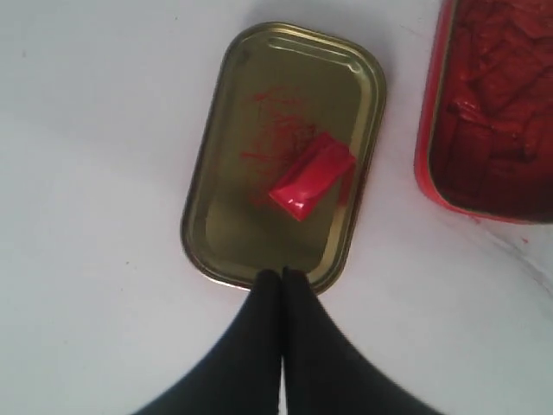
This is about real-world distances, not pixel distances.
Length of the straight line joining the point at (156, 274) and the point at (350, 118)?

13 centimetres

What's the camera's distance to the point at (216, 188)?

22 centimetres

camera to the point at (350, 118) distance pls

23 centimetres

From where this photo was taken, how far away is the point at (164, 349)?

23 centimetres

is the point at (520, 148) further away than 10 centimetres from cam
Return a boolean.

true

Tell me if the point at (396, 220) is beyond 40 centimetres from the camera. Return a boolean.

false

